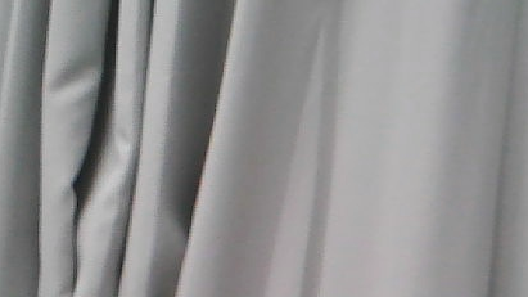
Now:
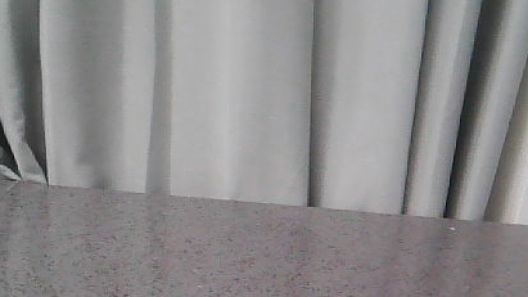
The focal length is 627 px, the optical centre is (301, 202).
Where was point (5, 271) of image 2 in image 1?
out of view
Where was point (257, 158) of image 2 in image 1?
out of view
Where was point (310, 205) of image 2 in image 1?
out of view
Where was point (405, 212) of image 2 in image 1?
out of view
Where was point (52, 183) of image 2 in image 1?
out of view
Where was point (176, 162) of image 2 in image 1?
out of view
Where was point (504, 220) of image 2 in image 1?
out of view
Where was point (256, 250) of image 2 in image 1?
out of view
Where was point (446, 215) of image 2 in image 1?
out of view
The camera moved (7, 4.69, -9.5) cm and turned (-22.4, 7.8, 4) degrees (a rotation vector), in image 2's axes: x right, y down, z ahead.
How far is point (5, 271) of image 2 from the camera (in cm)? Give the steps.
In image 1: out of view, so can't triangulate
Depth ≈ 53.0 cm
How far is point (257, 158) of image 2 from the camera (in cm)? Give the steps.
In image 1: out of view, so can't triangulate
Depth ≈ 69.4 cm
